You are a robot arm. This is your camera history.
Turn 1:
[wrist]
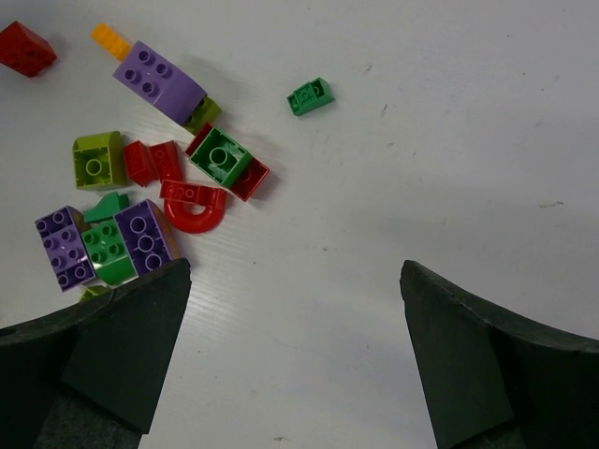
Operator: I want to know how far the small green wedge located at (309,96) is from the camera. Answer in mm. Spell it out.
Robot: Two hundred eighty-seven millimetres.
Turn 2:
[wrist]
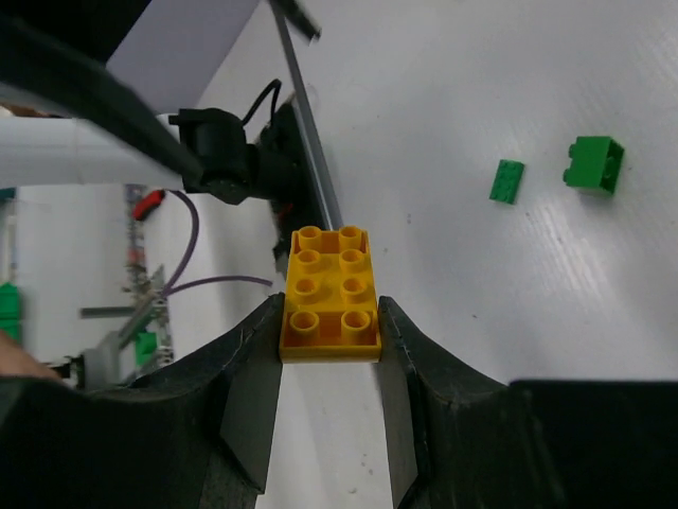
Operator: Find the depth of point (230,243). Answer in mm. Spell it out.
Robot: Six hundred sixty-three millimetres.
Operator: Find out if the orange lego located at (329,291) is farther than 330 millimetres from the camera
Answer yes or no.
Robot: No.
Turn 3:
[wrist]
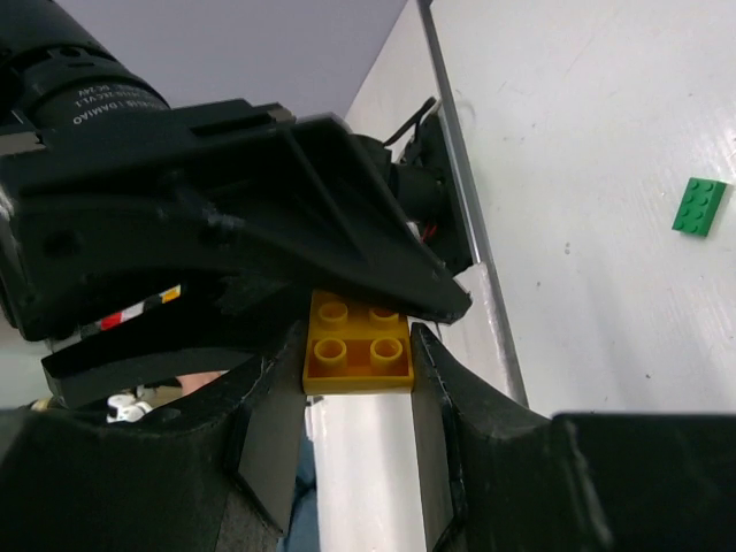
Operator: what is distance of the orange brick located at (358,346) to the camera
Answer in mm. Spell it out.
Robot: One hundred thirty-four millimetres.
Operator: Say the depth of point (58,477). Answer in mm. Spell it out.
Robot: Thirty-six millimetres.
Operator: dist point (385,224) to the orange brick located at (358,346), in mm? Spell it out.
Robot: Forty-two millimetres.
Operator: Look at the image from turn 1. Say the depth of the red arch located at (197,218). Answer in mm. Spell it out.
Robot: Two hundred ninety-seven millimetres.
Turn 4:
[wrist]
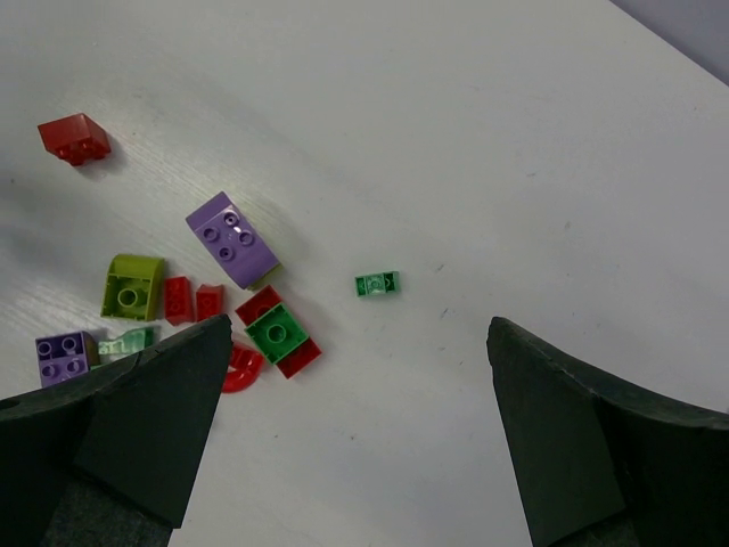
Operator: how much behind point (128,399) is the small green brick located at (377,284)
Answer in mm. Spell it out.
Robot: Two hundred fifty-eight millimetres.
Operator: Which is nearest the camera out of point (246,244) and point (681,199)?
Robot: Point (246,244).
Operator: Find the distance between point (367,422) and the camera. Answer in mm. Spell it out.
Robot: Three hundred fifty-two millimetres.
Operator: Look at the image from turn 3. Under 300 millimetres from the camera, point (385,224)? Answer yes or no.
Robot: Yes.
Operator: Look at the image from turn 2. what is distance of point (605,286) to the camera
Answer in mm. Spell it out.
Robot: Two hundred sixty-seven millimetres.
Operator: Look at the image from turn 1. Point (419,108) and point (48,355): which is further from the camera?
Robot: Point (419,108).
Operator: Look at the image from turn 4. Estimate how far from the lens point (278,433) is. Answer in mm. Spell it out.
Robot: Three hundred forty-three millimetres.
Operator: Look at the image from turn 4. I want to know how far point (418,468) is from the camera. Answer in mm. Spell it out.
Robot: Three hundred fifty-five millimetres.
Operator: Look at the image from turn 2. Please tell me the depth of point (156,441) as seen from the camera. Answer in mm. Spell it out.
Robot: Fifty-three millimetres.
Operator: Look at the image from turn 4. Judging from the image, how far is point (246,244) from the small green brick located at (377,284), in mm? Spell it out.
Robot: One hundred six millimetres.
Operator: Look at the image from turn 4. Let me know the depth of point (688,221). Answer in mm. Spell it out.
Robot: Four hundred two millimetres.
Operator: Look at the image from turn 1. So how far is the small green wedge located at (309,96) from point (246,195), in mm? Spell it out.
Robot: Ninety-two millimetres.
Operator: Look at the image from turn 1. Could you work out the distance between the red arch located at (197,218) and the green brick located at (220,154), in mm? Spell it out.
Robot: Fifty-eight millimetres.
